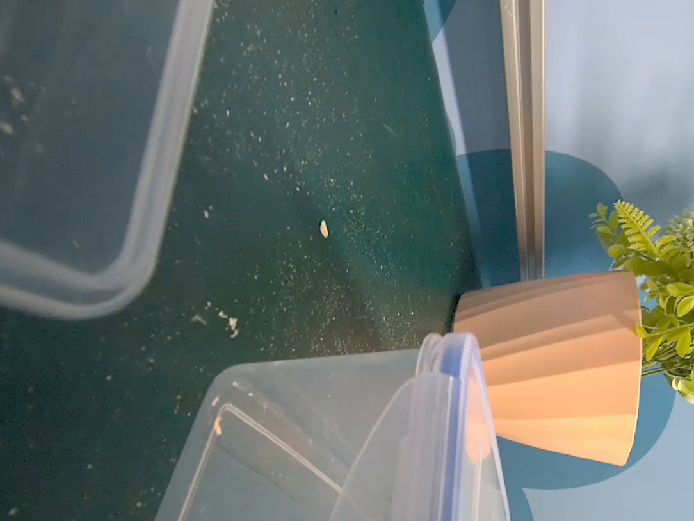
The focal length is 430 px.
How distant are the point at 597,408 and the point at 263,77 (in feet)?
1.201

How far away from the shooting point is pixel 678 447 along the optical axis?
22.49 inches

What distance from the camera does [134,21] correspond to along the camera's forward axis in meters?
0.128

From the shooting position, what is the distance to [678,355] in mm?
341

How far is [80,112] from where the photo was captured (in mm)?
113

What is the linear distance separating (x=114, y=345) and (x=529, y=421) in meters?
0.396

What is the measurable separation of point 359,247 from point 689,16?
33.5 cm

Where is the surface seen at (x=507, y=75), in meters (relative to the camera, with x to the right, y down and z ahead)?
(0.128, -0.132, 0.349)

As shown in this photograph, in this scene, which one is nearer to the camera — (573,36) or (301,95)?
(301,95)

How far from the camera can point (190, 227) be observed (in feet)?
0.459

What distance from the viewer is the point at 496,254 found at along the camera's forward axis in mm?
565

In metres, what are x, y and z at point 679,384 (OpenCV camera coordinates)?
(0.349, 0.120, 0.397)

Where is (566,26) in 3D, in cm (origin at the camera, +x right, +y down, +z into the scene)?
(18.7, -18.1, 37.4)

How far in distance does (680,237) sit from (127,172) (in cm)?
45.1

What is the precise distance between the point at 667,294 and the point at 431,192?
23.0cm

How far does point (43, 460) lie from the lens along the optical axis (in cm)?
9.8

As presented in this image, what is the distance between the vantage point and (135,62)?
5.01 inches

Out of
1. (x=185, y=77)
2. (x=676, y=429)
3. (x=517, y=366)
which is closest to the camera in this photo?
(x=185, y=77)

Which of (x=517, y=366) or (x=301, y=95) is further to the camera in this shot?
(x=517, y=366)

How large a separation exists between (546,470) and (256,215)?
66.3 cm

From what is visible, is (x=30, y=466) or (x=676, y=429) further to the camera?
(x=676, y=429)

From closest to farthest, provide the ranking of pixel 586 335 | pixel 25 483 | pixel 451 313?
pixel 25 483, pixel 586 335, pixel 451 313

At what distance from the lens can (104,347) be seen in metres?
0.113
